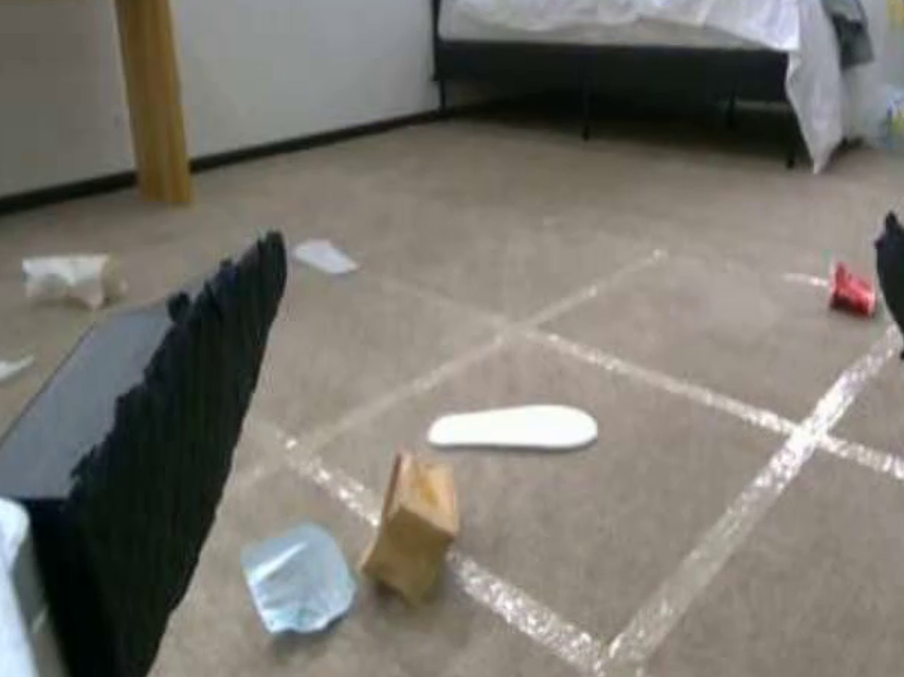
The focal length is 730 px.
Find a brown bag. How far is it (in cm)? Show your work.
Position in the image: (413, 524)
Edge pixels: (380, 517), (454, 540)
Apparent size = √((454 - 380)² + (540 - 517)²) = 77 px
Physical size ≈ 8.6 cm
Depth = focal length × physical size / apparent size = 730 × 8.6 / 77 = 81.5 cm
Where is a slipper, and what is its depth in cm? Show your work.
Position in the image: (512, 427)
Edge pixels: (430, 427), (598, 427)
Apparent size = 598 - 430 = 168 px
Physical size ≈ 26.8 cm
Depth = focal length × physical size / apparent size = 730 × 26.8 / 168 = 116.5 cm
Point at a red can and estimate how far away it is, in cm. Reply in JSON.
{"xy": [853, 288], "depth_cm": 152.0}
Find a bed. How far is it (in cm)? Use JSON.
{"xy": [646, 14], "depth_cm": 295.7}
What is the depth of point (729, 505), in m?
0.983
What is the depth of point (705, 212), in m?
2.203
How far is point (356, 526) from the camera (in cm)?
97.5
